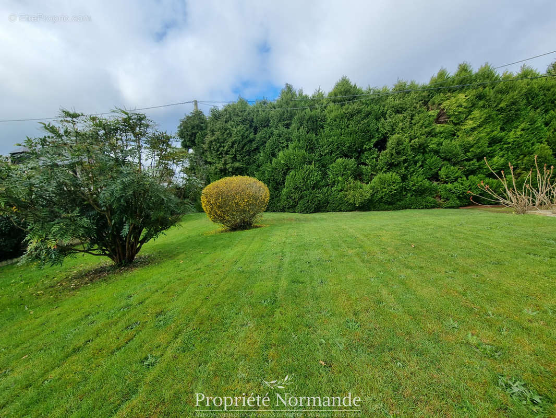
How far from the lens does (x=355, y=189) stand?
11.4 metres

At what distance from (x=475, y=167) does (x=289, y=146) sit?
990 centimetres

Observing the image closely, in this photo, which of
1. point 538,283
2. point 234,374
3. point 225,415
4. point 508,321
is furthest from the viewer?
point 538,283

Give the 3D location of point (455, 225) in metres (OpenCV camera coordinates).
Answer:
(4.44, 0.42, 5.04)

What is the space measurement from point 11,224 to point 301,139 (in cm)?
1210

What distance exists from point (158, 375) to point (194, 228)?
8.31 meters

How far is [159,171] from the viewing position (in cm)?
454

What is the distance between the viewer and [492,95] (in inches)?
409

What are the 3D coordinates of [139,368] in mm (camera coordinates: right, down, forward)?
(-1180, 1348, 1709)

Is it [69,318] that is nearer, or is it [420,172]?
[69,318]

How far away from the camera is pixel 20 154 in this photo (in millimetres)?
3725

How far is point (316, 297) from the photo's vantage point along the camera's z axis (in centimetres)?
262

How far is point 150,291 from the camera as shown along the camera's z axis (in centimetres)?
312

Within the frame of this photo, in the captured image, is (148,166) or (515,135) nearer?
(148,166)

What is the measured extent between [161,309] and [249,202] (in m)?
5.06

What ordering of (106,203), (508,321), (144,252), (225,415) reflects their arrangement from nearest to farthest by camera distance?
(225,415) → (508,321) → (106,203) → (144,252)

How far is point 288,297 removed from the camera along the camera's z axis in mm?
2656

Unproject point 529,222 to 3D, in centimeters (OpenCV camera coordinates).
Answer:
(607, 32, 486)

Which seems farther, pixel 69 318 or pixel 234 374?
pixel 69 318

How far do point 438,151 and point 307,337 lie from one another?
13114 mm

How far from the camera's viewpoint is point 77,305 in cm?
294

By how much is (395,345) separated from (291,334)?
926mm

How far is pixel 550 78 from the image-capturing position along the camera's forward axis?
33.7 ft
